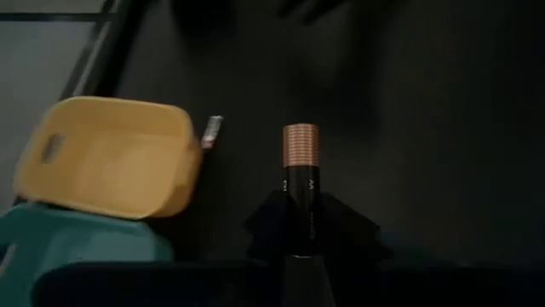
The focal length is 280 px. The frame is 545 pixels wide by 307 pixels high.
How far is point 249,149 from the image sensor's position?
0.985 ft

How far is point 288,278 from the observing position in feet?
0.820

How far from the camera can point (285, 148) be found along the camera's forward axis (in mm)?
107

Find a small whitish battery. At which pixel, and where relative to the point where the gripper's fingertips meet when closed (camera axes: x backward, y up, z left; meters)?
[212,131], offset (-0.196, 0.046, 0.079)

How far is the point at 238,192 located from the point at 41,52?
75.02 inches

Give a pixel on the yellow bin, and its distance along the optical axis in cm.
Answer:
[111,166], 30.8 cm

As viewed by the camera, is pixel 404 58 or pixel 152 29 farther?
pixel 152 29

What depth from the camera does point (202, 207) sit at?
28.3 centimetres

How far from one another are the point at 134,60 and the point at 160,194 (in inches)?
7.72

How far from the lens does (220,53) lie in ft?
1.157

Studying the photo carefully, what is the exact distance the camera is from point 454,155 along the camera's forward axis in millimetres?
272

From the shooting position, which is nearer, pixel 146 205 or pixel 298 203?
pixel 298 203

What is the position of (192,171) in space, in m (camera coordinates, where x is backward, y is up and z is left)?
(-0.268, -0.015, 0.079)

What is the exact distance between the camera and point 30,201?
25.1 cm

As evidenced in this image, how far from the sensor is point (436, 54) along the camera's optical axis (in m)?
0.315

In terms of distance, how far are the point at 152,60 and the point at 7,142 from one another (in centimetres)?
152.9

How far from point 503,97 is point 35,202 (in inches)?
18.73

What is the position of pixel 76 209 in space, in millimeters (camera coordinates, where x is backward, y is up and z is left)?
(-283, -55, 206)

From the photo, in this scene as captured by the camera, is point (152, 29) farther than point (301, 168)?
Yes
